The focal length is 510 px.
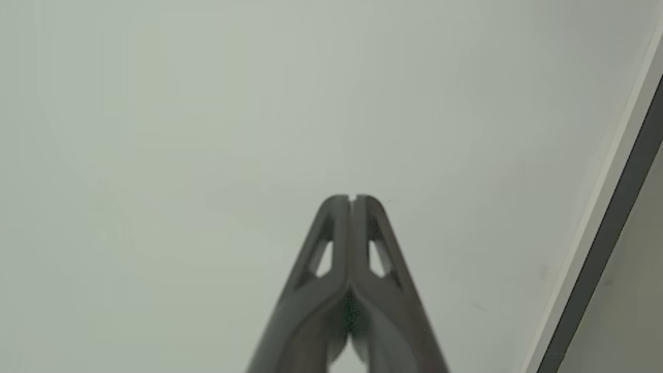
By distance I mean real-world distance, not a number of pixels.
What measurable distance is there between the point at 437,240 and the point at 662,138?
34.8 centimetres

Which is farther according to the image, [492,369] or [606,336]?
[492,369]

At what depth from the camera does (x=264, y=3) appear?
583 mm

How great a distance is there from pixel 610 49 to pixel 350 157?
0.36 m

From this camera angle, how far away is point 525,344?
35.41 inches

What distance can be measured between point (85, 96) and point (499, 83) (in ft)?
1.70

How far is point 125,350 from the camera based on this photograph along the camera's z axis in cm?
87.9

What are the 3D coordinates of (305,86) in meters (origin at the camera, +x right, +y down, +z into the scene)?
(-0.033, -0.126, 0.638)

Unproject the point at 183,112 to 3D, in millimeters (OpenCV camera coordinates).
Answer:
(-188, -95, 654)

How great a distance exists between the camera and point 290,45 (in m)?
0.61

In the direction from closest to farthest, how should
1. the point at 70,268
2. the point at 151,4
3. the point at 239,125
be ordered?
the point at 151,4 < the point at 239,125 < the point at 70,268

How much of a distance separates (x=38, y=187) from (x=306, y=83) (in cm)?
39.4

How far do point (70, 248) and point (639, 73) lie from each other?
82.7 centimetres

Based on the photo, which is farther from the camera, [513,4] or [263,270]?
[263,270]

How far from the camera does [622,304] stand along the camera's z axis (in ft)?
2.49

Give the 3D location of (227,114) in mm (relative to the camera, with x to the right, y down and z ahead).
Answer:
(-133, -93, 656)

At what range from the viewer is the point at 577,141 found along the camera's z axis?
0.68 meters

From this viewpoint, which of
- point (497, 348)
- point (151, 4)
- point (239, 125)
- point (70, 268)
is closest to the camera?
point (151, 4)

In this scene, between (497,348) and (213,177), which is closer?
(213,177)

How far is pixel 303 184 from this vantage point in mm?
713

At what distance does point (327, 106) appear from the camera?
0.65m

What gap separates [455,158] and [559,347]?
45.2 centimetres

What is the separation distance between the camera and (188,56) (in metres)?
0.61
